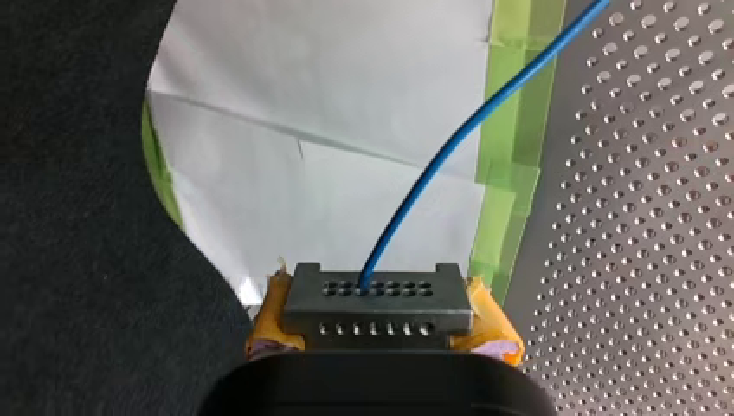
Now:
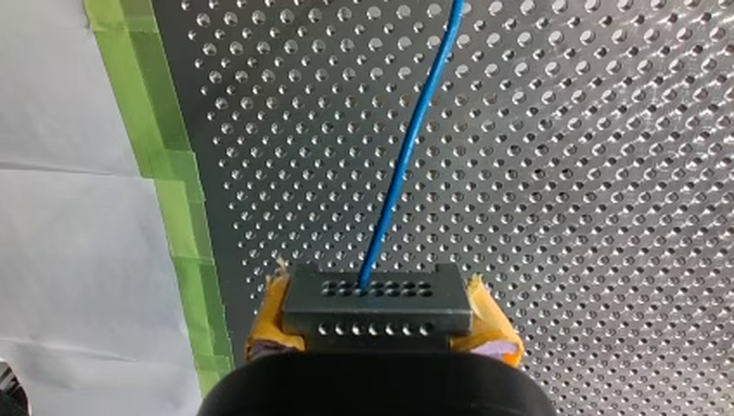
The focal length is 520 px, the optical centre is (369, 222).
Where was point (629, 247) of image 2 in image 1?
out of view
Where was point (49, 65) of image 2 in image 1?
[431, 68]
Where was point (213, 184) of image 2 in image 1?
[546, 202]
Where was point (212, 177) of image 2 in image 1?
[547, 195]
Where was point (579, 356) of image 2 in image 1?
out of view
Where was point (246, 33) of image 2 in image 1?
[651, 68]
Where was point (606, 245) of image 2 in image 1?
out of view
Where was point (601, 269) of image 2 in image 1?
out of view
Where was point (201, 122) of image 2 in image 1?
[562, 143]
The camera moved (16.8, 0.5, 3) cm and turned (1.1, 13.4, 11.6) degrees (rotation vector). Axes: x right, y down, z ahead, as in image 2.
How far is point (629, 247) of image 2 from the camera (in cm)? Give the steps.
Match in image 1: out of view, so can't triangulate
Estimated depth ≈ 42.4 cm
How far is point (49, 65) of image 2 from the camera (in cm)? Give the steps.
Match in image 1: (431, 68)
Lens distortion: small
Without the rotation = (431, 68) rotated by (-1.1, -13.4, -11.6) degrees = (278, 81)
Shift in x = 278 - 49 = 229 px
Pixels from centre = 278 - 369 = -91 px
Depth = (focal length · move right - pixels from centre · move ahead) / shift = (520 · 16.8 - (-91) · 3) / 229 = (8736 - (-273)) / 229 = 9009 / 229 = 39.3 cm
